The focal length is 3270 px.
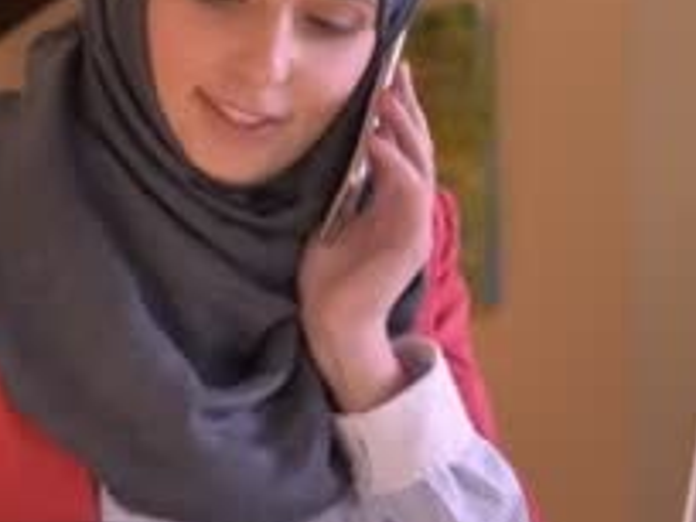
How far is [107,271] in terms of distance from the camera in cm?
216

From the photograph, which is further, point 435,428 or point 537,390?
point 537,390

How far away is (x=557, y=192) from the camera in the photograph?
5.79 m

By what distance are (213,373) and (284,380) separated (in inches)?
1.9

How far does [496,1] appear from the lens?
5953mm

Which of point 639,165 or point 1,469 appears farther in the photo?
point 639,165

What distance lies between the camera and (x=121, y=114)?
223cm

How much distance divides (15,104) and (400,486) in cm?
38

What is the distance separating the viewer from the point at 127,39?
2.23 metres

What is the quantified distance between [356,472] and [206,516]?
0.42 feet

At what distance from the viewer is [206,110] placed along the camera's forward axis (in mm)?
2178

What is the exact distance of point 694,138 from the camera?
5686mm

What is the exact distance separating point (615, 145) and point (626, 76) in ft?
0.39

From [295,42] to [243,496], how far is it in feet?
0.99

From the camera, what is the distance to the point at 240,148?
219 cm

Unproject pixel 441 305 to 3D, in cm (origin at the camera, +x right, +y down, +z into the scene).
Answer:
(7, 3, 242)

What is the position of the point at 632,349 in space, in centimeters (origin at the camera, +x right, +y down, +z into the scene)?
(49, 15, 563)

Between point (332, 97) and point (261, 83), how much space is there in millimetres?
64

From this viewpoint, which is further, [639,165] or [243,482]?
[639,165]

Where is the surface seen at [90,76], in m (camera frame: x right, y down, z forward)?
(-0.18, -0.13, 2.26)

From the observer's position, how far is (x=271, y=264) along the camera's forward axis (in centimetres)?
223
